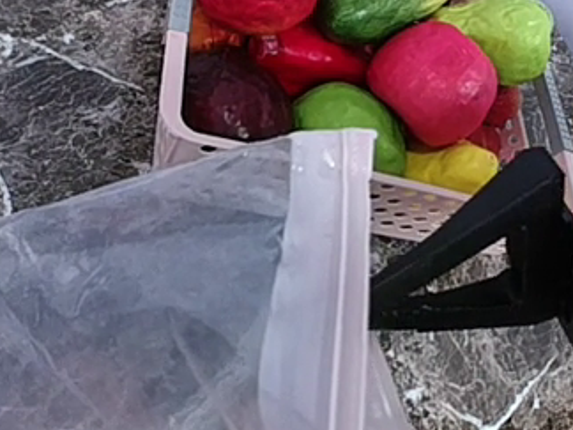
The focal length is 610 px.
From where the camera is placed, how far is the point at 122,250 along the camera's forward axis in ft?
0.838

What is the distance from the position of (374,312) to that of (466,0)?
30.7 cm

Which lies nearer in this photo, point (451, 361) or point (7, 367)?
point (7, 367)

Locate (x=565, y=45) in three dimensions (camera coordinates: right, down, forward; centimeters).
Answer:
(32.3, -20.7, 64.7)

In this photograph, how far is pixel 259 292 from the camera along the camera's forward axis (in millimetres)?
254

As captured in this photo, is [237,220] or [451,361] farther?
[451,361]

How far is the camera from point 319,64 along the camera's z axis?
357 millimetres

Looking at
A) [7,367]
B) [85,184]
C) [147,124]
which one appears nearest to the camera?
[7,367]

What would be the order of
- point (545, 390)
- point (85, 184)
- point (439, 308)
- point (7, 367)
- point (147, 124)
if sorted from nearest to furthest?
point (439, 308)
point (7, 367)
point (85, 184)
point (147, 124)
point (545, 390)

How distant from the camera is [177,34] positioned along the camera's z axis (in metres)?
0.301

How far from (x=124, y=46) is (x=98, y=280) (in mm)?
195

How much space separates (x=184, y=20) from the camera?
30.5cm

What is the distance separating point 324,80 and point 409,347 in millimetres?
179

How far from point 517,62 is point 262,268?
0.247 meters

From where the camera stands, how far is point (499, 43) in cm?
38.4

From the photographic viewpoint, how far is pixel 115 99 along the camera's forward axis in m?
0.367

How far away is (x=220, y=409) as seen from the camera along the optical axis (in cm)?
24.0

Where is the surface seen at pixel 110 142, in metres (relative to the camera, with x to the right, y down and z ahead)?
(-0.106, -0.044, 0.355)

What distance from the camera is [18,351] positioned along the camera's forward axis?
0.801 feet

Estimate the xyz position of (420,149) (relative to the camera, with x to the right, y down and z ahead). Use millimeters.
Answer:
(84, -42, 376)

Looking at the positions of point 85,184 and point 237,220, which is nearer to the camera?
point 237,220

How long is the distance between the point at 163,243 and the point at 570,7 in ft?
2.187

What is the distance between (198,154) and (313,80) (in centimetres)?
10.6
